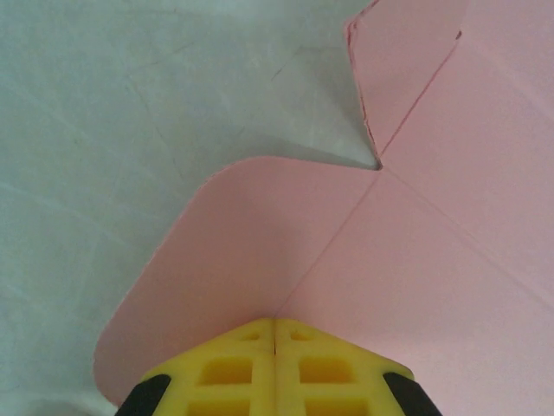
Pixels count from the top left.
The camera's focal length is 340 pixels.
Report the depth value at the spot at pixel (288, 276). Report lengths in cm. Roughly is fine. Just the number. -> 9
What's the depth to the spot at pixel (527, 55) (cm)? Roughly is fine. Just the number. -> 9
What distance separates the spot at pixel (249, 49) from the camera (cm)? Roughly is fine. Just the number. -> 8
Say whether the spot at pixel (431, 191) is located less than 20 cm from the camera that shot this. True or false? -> True.
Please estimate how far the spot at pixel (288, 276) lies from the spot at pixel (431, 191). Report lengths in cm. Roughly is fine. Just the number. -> 5
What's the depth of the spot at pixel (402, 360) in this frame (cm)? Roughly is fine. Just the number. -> 10
